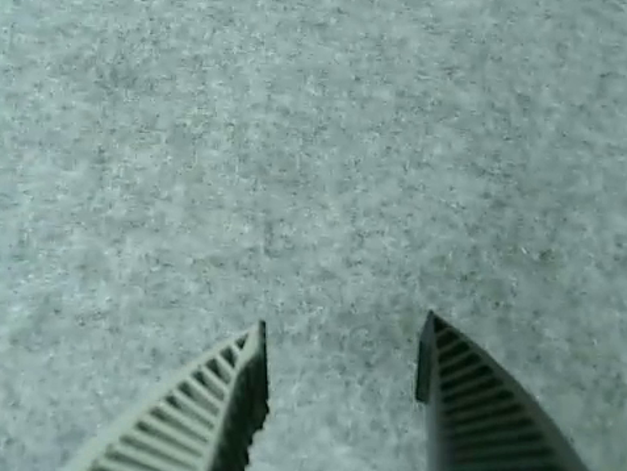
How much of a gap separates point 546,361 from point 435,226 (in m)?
0.06

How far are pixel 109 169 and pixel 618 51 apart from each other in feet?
0.70

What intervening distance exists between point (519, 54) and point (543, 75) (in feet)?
0.04

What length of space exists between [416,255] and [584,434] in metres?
0.08

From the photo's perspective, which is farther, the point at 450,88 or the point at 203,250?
the point at 450,88

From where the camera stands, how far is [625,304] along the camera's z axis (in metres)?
0.21

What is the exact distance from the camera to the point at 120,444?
0.09m

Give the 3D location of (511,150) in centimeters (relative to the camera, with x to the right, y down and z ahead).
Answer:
(7.8, -3.3, 23.2)

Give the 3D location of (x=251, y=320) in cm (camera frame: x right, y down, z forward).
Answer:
(-2.2, 3.0, 21.0)

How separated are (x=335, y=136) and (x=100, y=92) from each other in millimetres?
94

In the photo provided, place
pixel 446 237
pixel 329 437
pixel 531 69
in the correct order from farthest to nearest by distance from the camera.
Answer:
pixel 531 69
pixel 446 237
pixel 329 437

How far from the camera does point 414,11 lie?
0.25 metres

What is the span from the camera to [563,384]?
0.20 metres

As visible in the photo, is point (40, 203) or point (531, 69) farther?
point (531, 69)

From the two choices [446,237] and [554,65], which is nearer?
[446,237]

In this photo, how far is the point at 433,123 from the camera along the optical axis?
235 mm

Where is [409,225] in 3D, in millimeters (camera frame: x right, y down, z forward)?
(36, -4, 222)

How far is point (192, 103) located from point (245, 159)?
32mm

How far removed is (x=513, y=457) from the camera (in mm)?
84

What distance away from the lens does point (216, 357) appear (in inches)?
4.35

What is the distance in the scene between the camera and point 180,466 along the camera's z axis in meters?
0.09

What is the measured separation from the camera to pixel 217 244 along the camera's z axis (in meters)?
0.22

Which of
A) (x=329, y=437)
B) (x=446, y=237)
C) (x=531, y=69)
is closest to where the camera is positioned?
(x=329, y=437)
